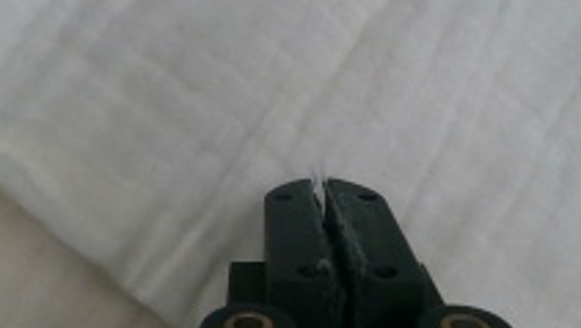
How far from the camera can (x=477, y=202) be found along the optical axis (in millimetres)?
120

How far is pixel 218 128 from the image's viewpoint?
120 mm

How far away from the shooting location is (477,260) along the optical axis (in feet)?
0.383

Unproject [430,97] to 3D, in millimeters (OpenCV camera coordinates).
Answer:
(29, -14, 127)

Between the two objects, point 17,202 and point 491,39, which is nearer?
point 17,202

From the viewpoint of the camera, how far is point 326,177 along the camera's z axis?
0.119 metres

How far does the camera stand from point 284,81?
0.125 m

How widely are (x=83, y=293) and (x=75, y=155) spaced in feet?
0.089

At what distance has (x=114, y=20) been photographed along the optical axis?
125mm

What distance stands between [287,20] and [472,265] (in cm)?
6.3

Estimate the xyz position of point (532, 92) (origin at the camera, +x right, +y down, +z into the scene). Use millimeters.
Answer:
(51, -15, 129)

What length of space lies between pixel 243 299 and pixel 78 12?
0.077 m

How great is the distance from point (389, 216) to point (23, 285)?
69 millimetres

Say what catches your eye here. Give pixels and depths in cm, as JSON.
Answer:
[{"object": "cloth", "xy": [455, 39], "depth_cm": 13.1}]

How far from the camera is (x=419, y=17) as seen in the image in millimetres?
132

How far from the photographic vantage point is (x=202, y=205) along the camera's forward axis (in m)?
0.115
